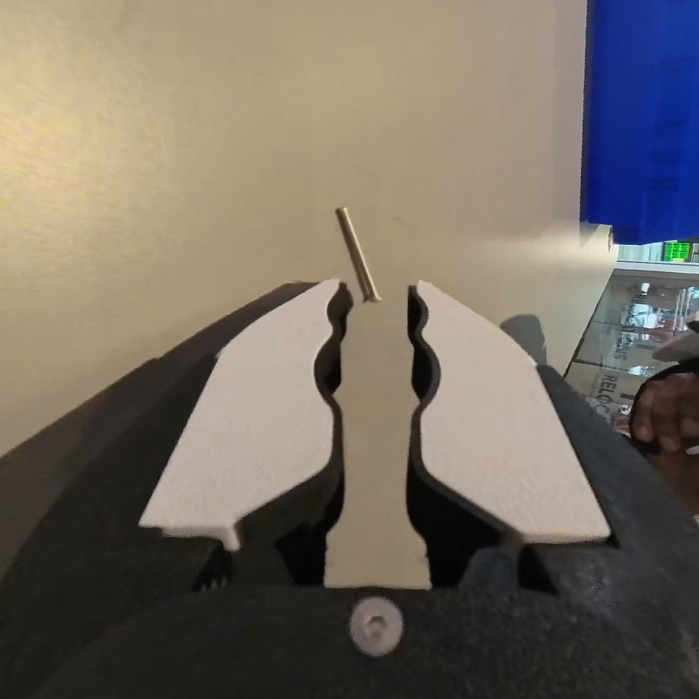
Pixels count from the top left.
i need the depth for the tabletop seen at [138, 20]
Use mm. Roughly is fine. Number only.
87
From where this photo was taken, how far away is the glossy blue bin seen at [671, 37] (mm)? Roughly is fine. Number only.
311
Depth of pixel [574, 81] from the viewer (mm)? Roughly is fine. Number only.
323
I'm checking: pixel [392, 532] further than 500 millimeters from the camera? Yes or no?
no
